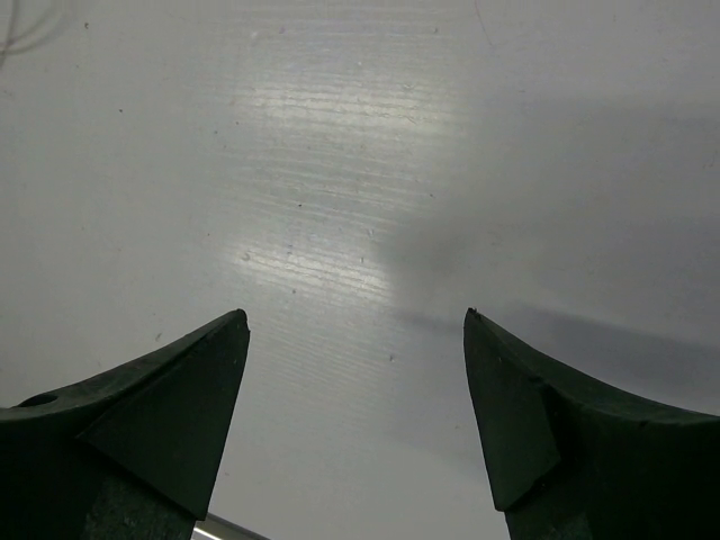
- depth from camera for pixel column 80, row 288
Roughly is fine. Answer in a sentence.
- From the lens, pixel column 80, row 288 is about 28 centimetres away.
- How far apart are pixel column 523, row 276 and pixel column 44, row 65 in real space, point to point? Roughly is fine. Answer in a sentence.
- The segment joining pixel column 523, row 276 and pixel column 44, row 65 has a length of 29 centimetres.
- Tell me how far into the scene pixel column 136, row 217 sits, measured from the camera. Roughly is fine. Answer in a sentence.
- Along the camera's viewing axis, pixel column 136, row 217 is 25 centimetres out.
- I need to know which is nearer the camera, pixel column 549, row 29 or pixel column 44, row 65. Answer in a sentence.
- Of pixel column 549, row 29 and pixel column 44, row 65, the shallower in depth is pixel column 549, row 29.
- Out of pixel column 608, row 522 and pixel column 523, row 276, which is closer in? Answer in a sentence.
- Depth-wise, of pixel column 608, row 522 and pixel column 523, row 276, the nearer is pixel column 608, row 522.
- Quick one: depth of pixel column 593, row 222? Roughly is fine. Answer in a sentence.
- The estimated depth of pixel column 593, row 222 from the camera is 18 centimetres.
